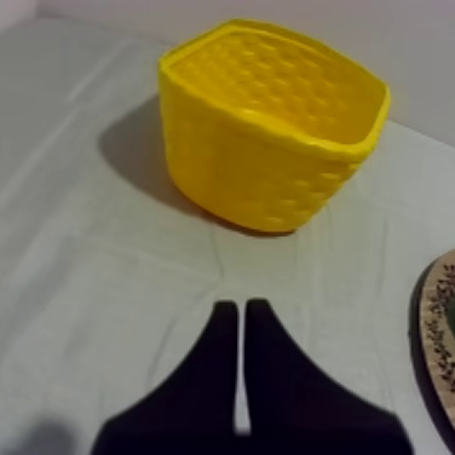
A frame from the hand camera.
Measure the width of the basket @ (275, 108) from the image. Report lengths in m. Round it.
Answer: Roughly 0.17 meters.
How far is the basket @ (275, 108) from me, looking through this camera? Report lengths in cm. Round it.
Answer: Roughly 56 centimeters.
